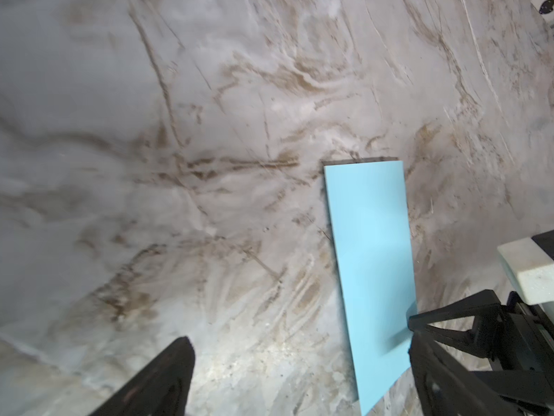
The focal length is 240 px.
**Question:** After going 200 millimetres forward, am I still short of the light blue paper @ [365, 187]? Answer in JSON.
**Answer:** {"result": false}

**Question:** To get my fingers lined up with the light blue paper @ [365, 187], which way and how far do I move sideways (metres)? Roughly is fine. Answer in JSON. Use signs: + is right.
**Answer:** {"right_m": 0.06}

